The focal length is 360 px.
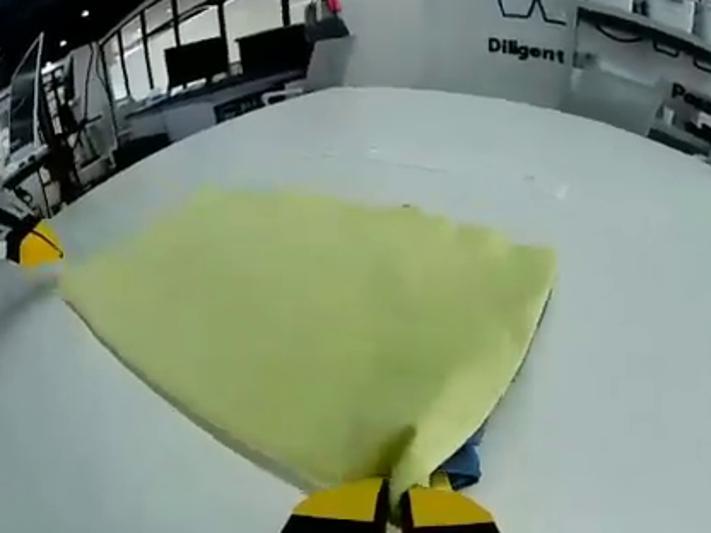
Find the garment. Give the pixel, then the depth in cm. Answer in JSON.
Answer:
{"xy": [315, 316], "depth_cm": 19.2}

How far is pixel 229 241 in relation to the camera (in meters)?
0.274

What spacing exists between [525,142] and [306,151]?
12.28 inches

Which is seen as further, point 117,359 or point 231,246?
point 231,246

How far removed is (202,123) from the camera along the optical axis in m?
2.031

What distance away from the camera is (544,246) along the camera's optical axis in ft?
0.775

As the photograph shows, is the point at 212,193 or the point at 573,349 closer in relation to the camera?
the point at 573,349

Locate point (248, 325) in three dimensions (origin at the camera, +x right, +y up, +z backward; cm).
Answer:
(-5.9, -3.1, -19.2)

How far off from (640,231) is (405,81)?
2.605m

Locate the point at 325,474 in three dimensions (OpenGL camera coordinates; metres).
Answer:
(-0.013, -0.078, -0.120)

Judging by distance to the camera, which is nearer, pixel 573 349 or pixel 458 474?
pixel 458 474

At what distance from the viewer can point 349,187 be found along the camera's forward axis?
0.348 metres

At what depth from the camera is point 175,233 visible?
30.1 centimetres

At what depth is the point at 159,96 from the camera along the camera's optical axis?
2485 millimetres

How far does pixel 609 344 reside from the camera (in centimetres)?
16.0

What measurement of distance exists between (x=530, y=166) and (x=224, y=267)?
0.348 metres

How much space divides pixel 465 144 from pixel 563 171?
13.6cm

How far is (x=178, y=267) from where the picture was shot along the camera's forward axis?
25.2 cm
